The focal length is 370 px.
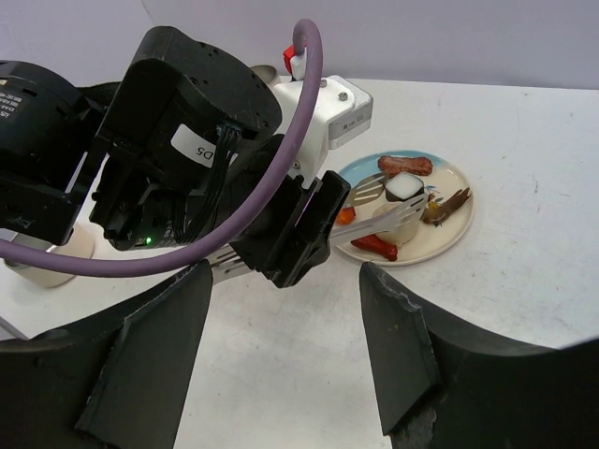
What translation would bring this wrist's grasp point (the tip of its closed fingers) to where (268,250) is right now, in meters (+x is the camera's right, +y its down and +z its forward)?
(-0.018, -0.001, 0.127)

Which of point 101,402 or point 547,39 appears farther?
point 547,39

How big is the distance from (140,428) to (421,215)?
16.36 inches

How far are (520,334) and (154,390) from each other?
0.387 metres

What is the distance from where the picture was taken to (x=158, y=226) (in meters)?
0.200

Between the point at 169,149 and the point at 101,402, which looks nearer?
the point at 101,402

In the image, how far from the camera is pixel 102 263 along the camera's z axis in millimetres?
135

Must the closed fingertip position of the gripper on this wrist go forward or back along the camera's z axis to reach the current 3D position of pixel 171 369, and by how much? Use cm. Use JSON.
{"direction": "back", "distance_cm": 4.4}

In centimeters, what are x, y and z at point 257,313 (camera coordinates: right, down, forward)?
(-5.3, 10.6, 46.6)

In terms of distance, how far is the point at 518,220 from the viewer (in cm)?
45.4

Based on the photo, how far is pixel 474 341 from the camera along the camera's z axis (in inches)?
2.79

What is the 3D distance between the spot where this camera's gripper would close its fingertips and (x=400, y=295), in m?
0.057

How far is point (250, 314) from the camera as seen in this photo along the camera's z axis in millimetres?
468

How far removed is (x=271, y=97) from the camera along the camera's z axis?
19.3cm

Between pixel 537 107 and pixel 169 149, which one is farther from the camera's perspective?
pixel 537 107

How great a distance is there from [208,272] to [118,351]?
0.071m

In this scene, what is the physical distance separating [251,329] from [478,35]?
580 mm

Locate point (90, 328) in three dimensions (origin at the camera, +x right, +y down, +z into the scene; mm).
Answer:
(-46, 22, 79)

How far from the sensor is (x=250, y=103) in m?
0.174

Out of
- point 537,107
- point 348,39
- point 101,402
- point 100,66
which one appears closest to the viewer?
point 101,402

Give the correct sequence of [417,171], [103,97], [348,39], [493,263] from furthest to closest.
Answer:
[348,39], [417,171], [493,263], [103,97]

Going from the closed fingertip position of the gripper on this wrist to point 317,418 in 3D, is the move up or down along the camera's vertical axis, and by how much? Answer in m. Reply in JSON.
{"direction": "down", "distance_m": 0.176}

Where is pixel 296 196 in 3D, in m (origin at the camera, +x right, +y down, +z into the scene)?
(-0.003, -0.023, 0.256)

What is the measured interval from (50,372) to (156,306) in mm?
41

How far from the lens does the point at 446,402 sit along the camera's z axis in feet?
0.206

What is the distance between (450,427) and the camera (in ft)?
0.218
